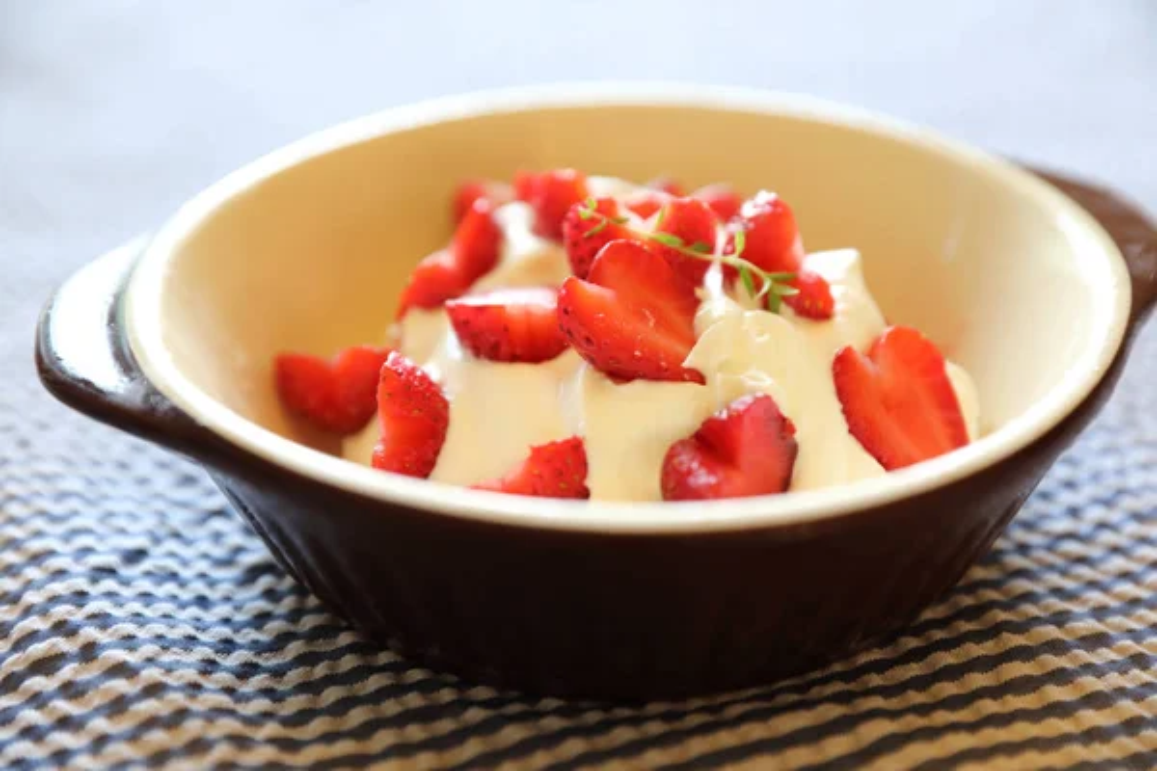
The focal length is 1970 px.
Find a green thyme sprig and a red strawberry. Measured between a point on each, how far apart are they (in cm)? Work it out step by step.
Green thyme sprig: at (706, 253), depth ≈ 30.3 cm
Red strawberry: at (631, 315), depth ≈ 28.7 cm
Gap across the image ≈ 1.6 cm
Depth gap = 30.3 - 28.7 = 1.6 cm
Total distance = √(gap across the image² + depth gap²) = √(1.6² + 1.6²) = 2.3 cm
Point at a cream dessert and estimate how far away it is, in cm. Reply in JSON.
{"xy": [648, 351], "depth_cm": 28.5}
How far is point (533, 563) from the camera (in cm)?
24.2
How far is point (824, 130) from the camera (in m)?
0.356
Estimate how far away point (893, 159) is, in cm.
35.0
